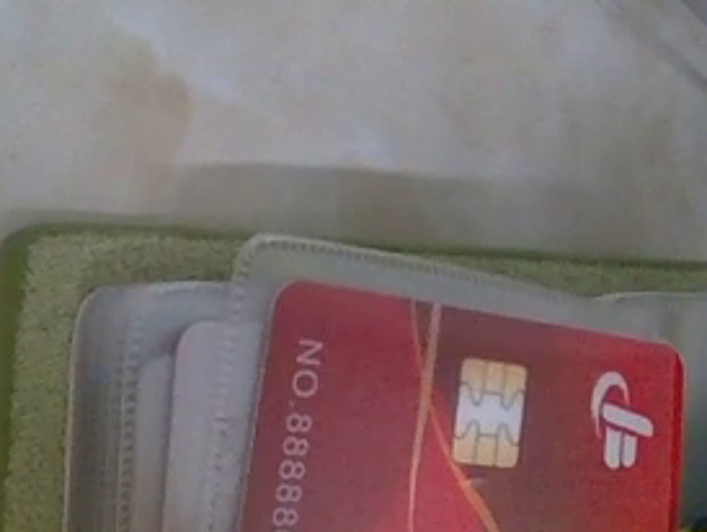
[request] Find the distance between point (x=463, y=442) and the camera. (in cm) A rough figure will do. Format: JSON
[reply] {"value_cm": 11}
[request] From the camera's viewpoint, is point (x=383, y=471) closer in than point (x=491, y=99)? Format: JSON
[reply] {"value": true}
[request] Depth-wise, point (x=692, y=91) or point (x=378, y=293): which comes first? Format: JSON
[reply] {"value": "point (x=378, y=293)"}
[request] From this vantage point, how far off is point (x=145, y=233), in cm? A rough figure will do. Format: JSON
[reply] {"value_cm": 10}
[request] Depth to point (x=130, y=424), please. (in cm) A rough figure will do. Format: JSON
[reply] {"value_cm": 9}
